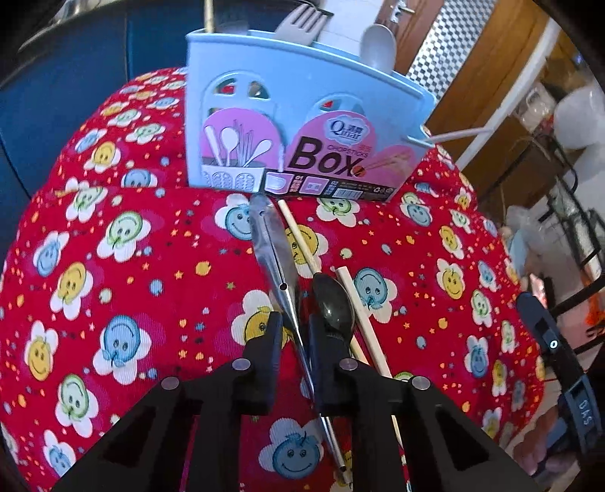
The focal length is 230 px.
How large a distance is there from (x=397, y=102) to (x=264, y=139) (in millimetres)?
87

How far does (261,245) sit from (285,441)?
112 mm

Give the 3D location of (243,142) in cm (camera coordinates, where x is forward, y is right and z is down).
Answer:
(12.7, -3.2, -7.1)

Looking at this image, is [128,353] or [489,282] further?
[489,282]

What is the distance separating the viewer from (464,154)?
110.8cm

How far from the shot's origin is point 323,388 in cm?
6.9

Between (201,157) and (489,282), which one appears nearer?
(201,157)

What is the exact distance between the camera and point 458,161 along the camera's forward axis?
45.96 inches

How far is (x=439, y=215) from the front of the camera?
212 mm

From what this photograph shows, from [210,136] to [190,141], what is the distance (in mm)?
20

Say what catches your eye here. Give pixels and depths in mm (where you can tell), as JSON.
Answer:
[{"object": "red smiley-flower tablecloth", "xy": [114, 287], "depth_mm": 108}, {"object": "grey spoon", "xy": [378, 43]}, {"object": "dark spoon", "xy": [332, 302], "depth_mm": 128}, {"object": "light blue utensil box", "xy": [300, 121], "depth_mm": 120}, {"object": "thin steel knife", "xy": [278, 265], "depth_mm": 129}, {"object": "grey fork", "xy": [302, 21]}]

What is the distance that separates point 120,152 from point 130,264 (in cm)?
13.0

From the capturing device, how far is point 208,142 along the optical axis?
4.89 inches

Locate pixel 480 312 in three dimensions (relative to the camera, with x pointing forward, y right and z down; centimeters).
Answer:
(16.4, 17.0, 4.9)

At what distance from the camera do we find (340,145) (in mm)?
138

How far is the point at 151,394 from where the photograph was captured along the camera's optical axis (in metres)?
0.05

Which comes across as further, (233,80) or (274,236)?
(274,236)

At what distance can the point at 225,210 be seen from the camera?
0.498ft
